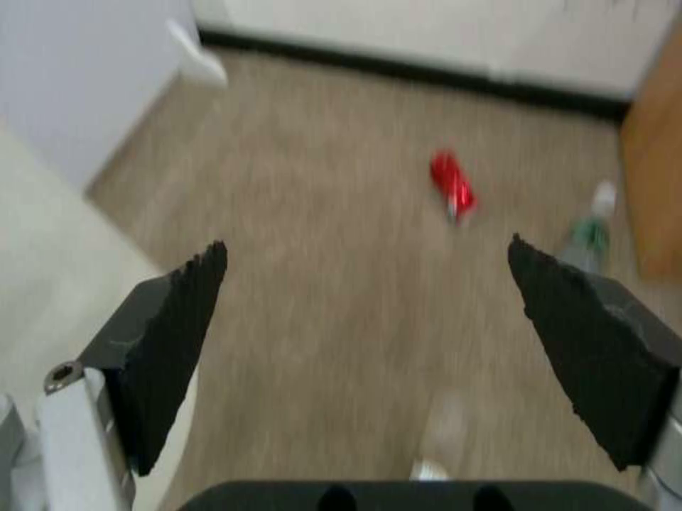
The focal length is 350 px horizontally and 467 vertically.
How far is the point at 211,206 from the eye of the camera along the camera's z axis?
2.334 feet

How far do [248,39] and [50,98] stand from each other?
0.450m

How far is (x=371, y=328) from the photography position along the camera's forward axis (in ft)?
1.870

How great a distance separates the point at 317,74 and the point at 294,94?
0.078 metres

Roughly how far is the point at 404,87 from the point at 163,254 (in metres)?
0.600

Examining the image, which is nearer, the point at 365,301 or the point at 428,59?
the point at 365,301

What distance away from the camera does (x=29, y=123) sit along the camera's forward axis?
2.018ft

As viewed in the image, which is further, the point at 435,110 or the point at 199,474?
the point at 435,110

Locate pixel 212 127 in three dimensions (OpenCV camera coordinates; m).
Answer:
(-0.308, -0.229, 0.819)

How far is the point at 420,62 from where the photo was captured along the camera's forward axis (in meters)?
0.790

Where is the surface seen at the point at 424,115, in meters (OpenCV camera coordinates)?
(0.185, -0.237, 0.776)

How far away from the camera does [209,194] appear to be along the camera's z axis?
0.726 m

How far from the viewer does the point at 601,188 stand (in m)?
0.644

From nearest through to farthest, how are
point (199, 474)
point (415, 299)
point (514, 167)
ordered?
point (199, 474)
point (415, 299)
point (514, 167)

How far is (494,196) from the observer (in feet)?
2.184

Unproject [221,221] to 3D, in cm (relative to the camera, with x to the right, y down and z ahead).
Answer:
(-24.3, -5.2, 69.3)

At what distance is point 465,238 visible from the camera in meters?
0.630

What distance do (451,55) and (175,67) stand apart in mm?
687

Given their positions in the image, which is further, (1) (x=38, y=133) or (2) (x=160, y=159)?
(2) (x=160, y=159)

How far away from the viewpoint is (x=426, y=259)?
0.617 meters

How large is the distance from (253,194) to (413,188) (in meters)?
0.328

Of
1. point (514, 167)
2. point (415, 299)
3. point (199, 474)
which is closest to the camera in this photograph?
point (199, 474)

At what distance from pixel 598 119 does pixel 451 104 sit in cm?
30.5
